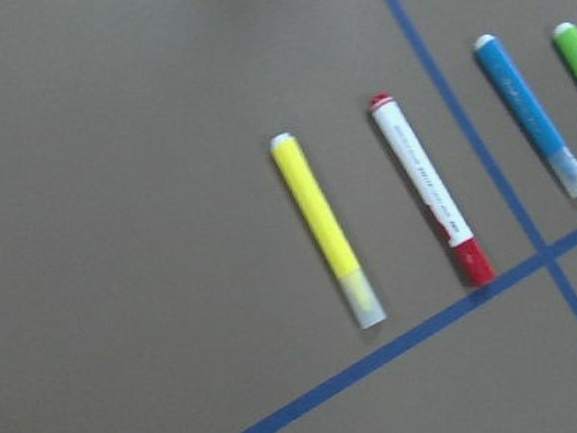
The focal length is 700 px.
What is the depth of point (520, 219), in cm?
46.6
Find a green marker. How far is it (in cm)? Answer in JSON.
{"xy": [570, 41], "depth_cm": 49.9}
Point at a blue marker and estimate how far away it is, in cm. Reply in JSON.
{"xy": [496, 61], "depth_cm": 47.7}
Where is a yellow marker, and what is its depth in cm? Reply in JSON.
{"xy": [288, 157], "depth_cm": 42.5}
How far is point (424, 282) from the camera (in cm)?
43.6
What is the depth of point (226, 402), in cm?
38.5
